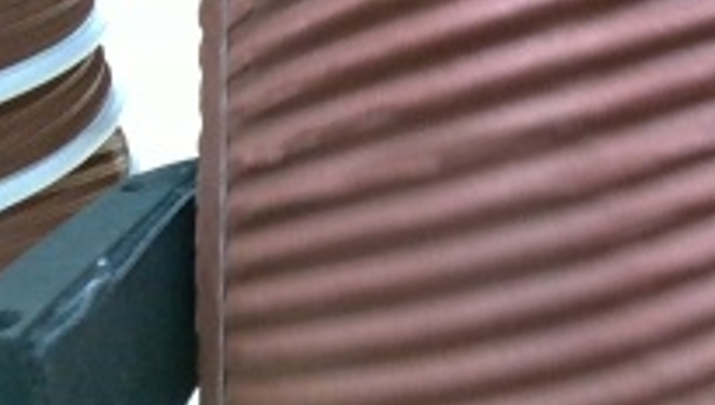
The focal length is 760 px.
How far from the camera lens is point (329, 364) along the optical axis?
6.5cm

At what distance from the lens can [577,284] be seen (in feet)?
0.18

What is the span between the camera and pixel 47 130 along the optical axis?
0.395ft

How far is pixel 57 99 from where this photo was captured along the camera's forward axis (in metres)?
0.12

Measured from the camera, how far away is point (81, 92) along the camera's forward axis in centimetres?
12.8

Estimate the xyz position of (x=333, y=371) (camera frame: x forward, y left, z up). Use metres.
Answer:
(0.065, 0.002, -0.014)

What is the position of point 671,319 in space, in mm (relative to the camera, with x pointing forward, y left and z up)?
(53, -23, -9)

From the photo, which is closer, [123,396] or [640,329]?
[640,329]

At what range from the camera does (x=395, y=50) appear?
5.6cm

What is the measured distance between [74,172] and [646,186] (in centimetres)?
10.0

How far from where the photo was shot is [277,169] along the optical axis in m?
0.07

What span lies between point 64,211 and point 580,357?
94 mm

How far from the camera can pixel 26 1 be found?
113 mm

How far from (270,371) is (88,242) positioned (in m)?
0.02

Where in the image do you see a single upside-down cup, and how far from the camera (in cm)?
(570, 155), 5.2 cm

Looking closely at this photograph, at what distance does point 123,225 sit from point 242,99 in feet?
0.07

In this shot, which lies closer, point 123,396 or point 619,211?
point 619,211
